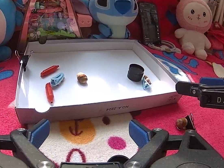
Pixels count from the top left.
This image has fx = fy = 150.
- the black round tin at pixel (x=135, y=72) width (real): 3.4 cm
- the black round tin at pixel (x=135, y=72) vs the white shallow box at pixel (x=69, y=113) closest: the white shallow box
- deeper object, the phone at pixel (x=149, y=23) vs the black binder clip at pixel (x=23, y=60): the phone
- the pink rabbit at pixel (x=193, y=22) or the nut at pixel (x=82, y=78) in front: the nut
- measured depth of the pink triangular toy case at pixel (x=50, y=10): 33.3 cm
